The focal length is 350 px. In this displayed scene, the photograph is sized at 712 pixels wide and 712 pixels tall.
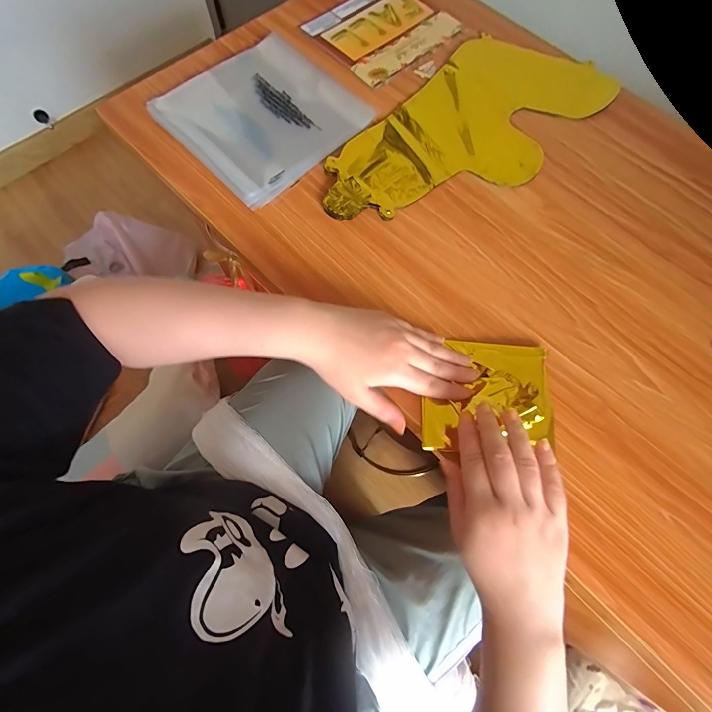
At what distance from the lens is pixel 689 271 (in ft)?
1.302

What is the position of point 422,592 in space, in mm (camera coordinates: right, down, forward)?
(82, 294, 440)

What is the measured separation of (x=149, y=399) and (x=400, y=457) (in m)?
0.685

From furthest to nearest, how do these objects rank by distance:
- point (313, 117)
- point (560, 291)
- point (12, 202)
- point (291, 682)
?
point (12, 202)
point (313, 117)
point (560, 291)
point (291, 682)

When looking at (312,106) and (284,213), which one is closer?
(284,213)

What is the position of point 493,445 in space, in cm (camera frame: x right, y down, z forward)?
(11.1, 7.2, 28.5)

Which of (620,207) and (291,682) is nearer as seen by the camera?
(291,682)

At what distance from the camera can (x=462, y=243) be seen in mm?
405

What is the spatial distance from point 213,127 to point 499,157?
1.208 ft

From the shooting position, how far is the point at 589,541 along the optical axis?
0.315 metres

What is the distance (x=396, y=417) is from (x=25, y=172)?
1.841 meters

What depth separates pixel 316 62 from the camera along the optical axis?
1.570 feet

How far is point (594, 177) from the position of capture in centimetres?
44.1

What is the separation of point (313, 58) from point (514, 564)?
0.628 meters

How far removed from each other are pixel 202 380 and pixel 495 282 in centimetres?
52.7

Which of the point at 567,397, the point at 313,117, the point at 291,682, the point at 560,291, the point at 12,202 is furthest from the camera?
the point at 12,202

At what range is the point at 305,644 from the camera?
288mm

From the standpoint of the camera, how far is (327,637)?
1.038 feet

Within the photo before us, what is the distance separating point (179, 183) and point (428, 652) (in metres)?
0.624

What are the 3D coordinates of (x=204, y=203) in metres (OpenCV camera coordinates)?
(-0.176, -0.178, 0.412)

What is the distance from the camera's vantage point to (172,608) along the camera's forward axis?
9.12 inches

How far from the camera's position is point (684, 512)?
32.0cm

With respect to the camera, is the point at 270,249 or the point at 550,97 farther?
the point at 550,97
